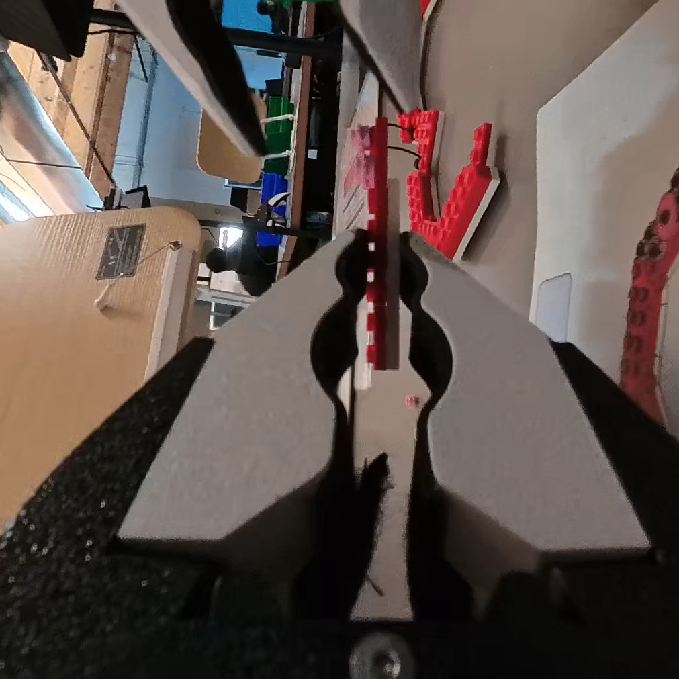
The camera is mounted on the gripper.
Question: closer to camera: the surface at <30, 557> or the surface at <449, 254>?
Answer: surface at <30, 557>

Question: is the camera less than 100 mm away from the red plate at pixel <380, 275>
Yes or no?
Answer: no

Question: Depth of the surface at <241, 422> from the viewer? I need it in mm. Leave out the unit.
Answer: 82

